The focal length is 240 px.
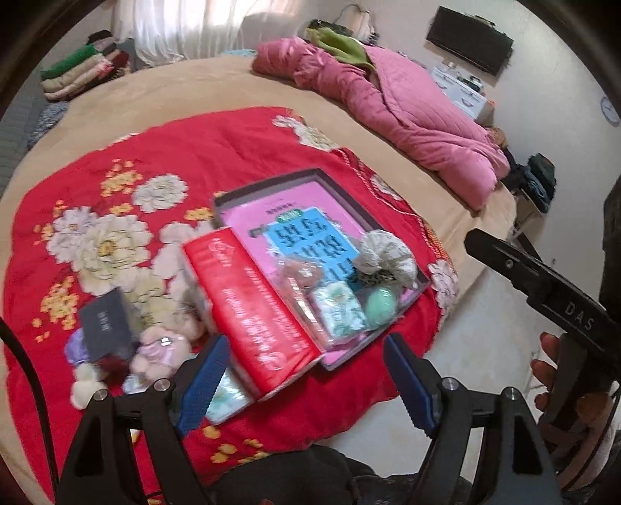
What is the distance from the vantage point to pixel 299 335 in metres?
0.22

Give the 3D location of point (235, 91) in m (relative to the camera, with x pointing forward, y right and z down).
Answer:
(0.687, -0.276, -0.686)

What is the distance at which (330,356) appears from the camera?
287 mm

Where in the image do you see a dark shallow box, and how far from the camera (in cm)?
(271, 184), 40.7 cm

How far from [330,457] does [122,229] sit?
51.0cm

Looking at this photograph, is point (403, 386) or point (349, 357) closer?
point (403, 386)

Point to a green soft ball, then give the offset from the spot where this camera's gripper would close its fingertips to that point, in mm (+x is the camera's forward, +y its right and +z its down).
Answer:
(382, 305), offset (170, 98, 10)

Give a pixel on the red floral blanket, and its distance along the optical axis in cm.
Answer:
[217,140], 47.5 cm

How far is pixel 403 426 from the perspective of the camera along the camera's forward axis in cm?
71.1

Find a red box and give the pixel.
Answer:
(248, 303)

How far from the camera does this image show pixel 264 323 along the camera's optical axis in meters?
0.21

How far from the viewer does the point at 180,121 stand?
1.595ft

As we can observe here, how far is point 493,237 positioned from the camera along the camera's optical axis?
0.12 metres

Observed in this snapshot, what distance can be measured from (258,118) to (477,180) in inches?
25.34

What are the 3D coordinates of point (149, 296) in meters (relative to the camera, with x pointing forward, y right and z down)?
(0.276, -0.219, 0.035)

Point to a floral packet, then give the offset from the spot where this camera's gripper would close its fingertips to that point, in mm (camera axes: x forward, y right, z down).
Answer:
(229, 395), offset (83, -81, 94)

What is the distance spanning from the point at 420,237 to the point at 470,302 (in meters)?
0.89

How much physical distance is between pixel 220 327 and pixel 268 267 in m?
0.15

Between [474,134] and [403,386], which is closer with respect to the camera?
[403,386]

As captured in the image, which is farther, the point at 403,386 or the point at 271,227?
the point at 271,227

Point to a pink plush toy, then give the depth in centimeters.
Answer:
[155,349], 20.1 centimeters

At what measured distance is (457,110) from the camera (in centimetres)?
67.0

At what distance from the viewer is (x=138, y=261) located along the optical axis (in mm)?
293
